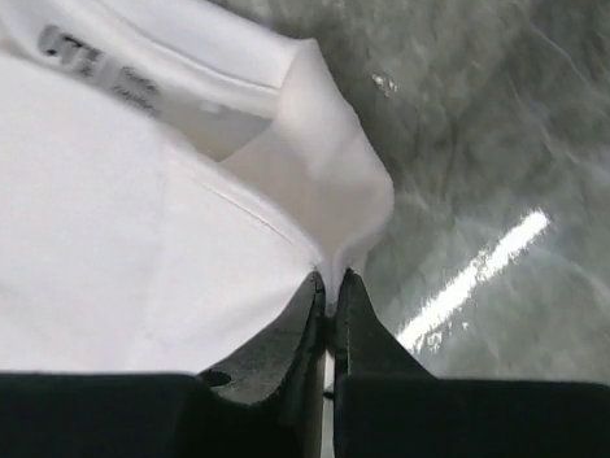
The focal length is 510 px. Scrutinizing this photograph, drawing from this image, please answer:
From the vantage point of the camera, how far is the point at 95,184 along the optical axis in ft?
0.72

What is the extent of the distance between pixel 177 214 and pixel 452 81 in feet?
0.39

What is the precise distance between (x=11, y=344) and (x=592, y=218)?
0.984ft

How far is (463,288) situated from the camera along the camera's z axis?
18.0cm

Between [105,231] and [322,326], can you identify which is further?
[105,231]

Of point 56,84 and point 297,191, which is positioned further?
point 56,84

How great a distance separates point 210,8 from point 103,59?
0.05 meters

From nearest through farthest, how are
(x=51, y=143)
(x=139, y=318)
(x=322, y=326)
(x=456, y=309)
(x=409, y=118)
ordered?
(x=322, y=326) < (x=409, y=118) < (x=456, y=309) < (x=51, y=143) < (x=139, y=318)

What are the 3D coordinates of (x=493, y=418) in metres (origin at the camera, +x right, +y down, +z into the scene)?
(0.012, 0.012, 0.031)

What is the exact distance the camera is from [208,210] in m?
0.20

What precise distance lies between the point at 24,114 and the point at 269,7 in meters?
0.12

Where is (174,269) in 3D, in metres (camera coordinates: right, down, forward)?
(-0.055, 0.017, 0.224)

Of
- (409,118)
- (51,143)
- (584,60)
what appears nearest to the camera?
(584,60)

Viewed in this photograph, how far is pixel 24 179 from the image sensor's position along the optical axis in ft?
0.77

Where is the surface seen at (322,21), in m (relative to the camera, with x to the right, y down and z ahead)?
(0.006, -0.064, 0.156)

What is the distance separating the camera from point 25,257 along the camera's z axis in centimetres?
25.9

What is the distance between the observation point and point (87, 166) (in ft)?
0.71

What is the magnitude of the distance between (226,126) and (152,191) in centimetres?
4.7

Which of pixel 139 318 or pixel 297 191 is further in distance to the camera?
pixel 139 318

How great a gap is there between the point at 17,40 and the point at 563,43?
0.632 feet

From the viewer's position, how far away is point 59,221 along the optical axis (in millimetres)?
238

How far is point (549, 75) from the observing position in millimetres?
138

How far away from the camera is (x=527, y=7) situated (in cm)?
13.3
